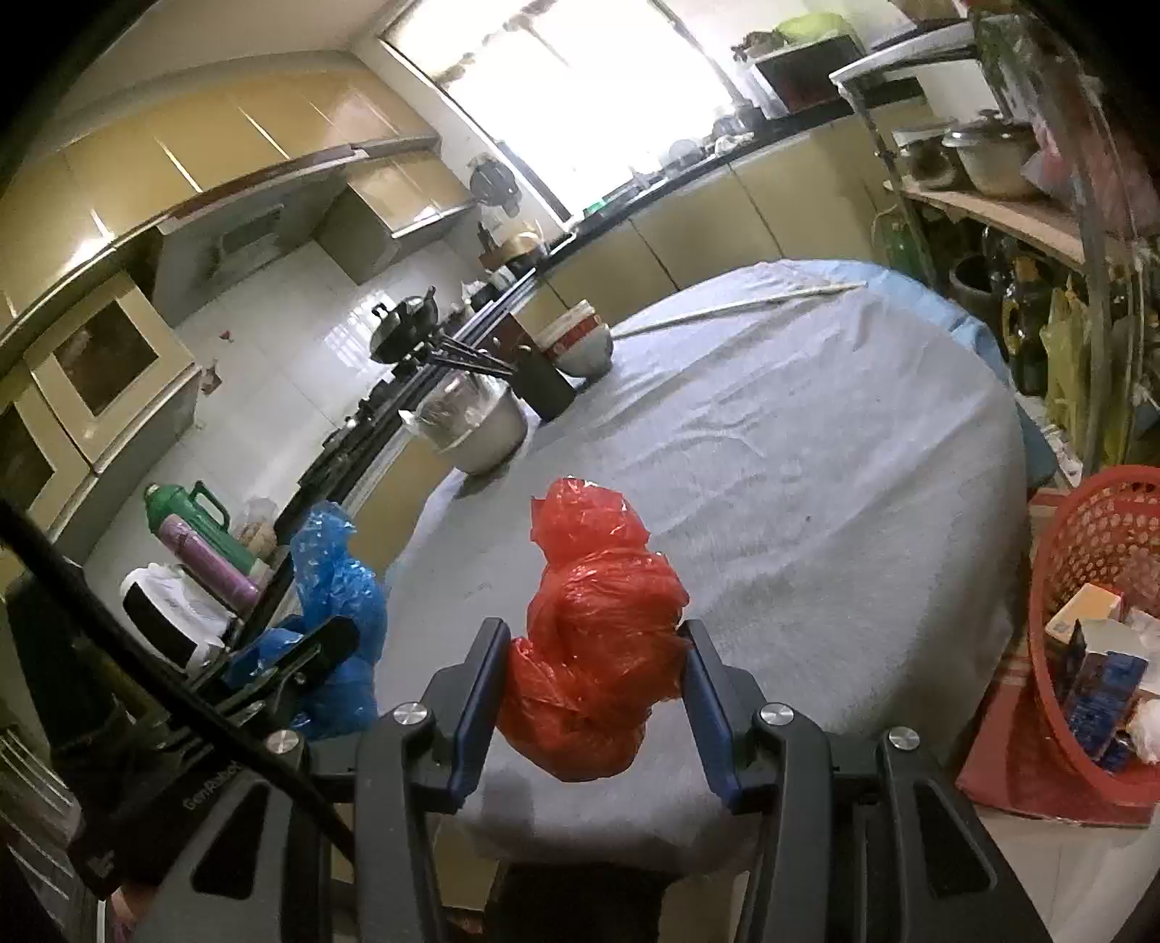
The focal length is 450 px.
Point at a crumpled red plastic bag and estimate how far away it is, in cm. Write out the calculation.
Position in the image: (595, 639)
Endpoints: (525, 622), (687, 650)
Apparent span = √((687 − 525)² + (650 − 622)²) = 164 px
True span ≈ 4.0 cm
Depth = focal length × true span ÷ apparent span = 450 × 4.0 ÷ 164 = 11.0 cm
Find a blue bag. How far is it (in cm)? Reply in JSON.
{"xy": [357, 590], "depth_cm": 19.4}
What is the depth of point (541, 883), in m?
0.278
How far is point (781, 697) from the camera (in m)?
0.212
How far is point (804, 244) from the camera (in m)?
1.244
